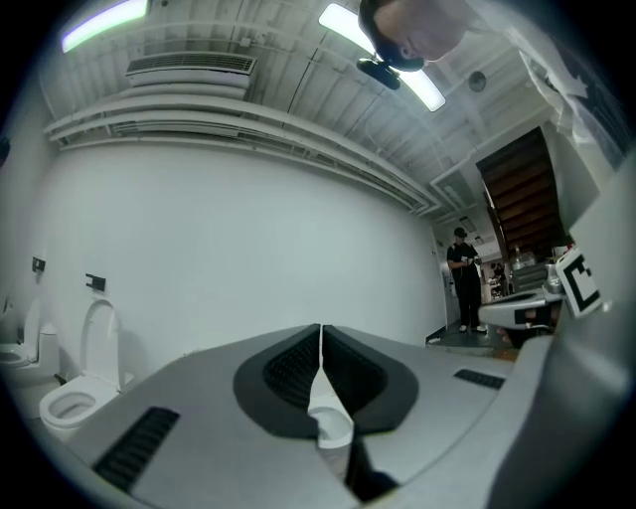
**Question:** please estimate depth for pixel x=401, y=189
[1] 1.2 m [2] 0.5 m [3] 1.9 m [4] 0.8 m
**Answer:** 3

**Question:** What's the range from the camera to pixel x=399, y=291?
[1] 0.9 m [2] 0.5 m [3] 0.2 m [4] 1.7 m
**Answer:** 4

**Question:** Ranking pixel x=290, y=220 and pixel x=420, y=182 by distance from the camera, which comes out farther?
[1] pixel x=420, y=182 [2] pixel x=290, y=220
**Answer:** 1

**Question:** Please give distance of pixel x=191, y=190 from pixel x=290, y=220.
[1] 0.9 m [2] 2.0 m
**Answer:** 1

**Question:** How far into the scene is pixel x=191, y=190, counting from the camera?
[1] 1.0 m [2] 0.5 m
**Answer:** 1

